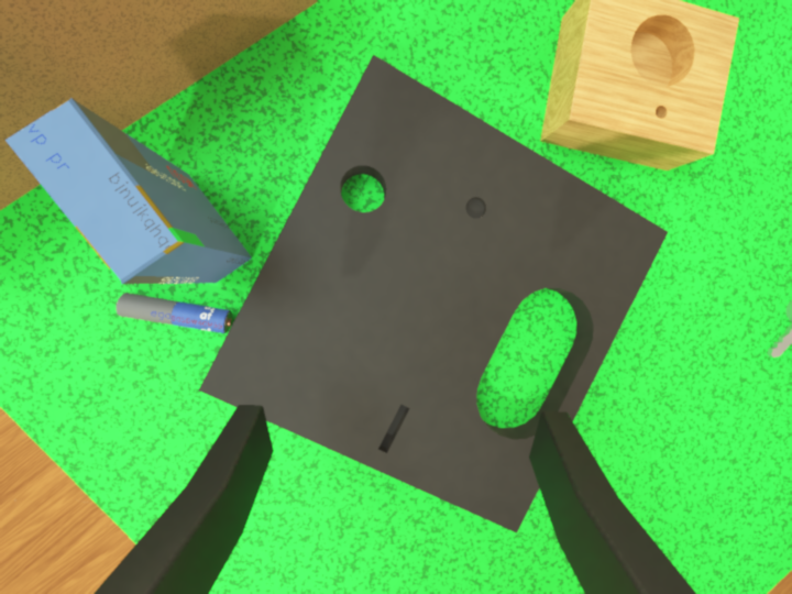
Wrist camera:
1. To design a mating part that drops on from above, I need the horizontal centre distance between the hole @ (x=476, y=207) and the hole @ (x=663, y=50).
0.10m
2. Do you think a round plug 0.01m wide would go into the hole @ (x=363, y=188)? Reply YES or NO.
YES
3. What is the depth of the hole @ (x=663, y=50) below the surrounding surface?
0.01m
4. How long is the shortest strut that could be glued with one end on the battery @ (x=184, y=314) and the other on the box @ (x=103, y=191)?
0.01m
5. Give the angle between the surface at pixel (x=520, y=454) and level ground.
0°
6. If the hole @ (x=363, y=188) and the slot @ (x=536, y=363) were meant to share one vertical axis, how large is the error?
0.11m
